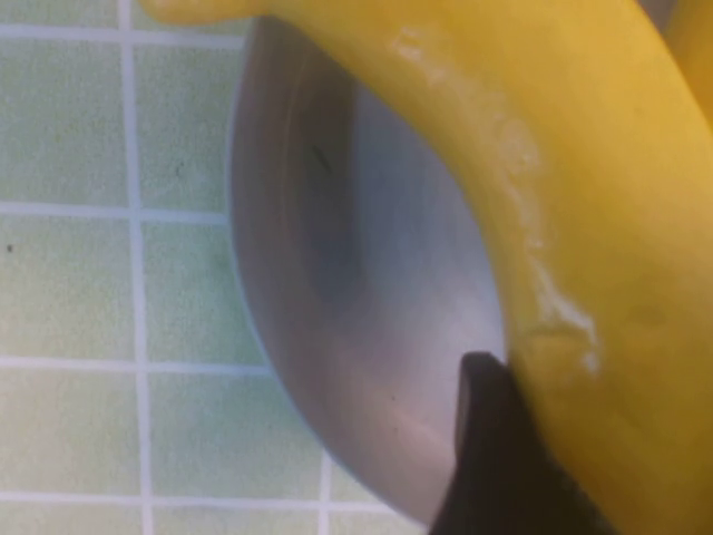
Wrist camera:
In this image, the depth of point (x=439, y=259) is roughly 16.5 cm.
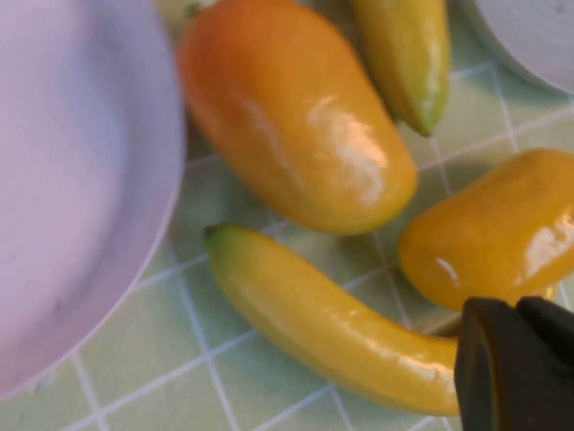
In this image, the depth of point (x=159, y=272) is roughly 27.0 cm.
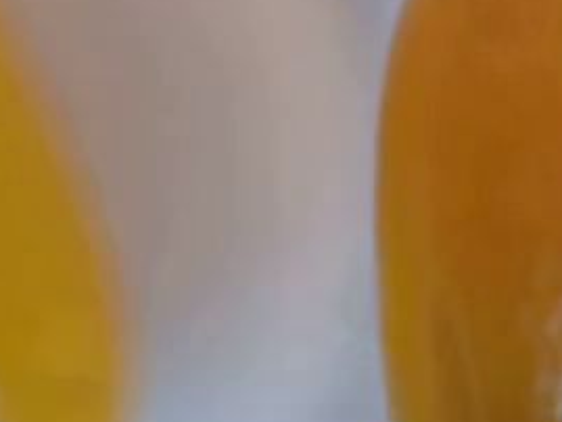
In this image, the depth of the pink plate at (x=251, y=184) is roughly 20.1 cm.
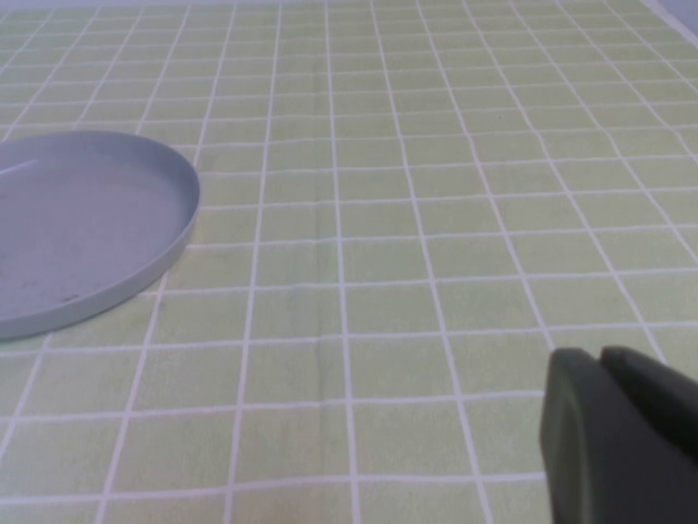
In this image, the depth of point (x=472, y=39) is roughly 58.0 cm.
